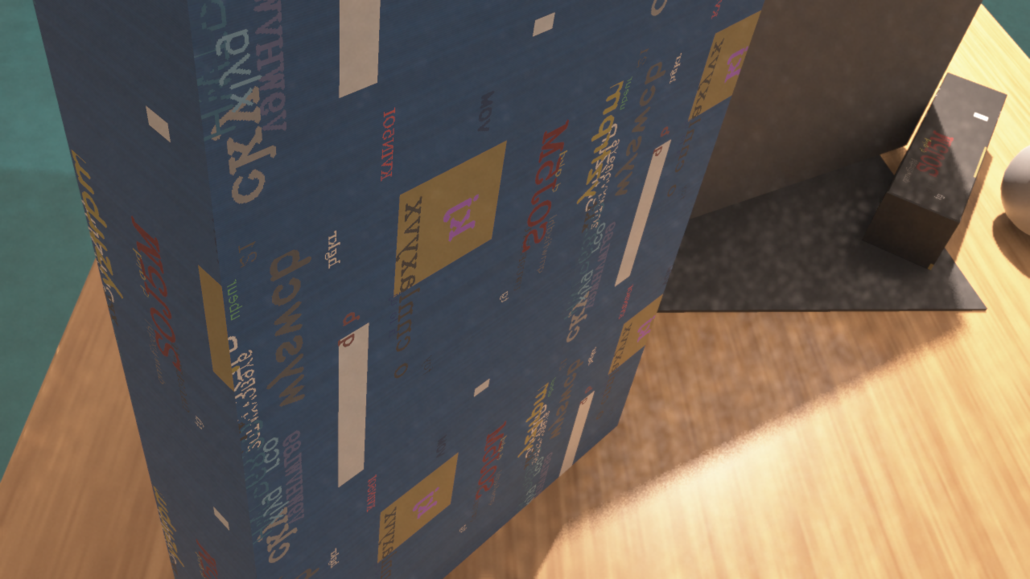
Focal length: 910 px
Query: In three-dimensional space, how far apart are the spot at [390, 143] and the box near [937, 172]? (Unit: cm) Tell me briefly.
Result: Estimated: 47.2 centimeters.
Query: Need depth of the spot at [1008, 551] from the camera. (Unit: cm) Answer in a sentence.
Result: The camera is 41.5 centimeters from the spot at [1008, 551].
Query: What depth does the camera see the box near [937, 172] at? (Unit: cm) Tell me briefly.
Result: Roughly 56.0 centimeters.
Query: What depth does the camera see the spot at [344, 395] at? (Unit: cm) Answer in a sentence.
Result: Its depth is about 22.7 centimeters.
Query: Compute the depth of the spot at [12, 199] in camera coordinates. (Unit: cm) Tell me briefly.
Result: Estimated at 176.2 centimeters.
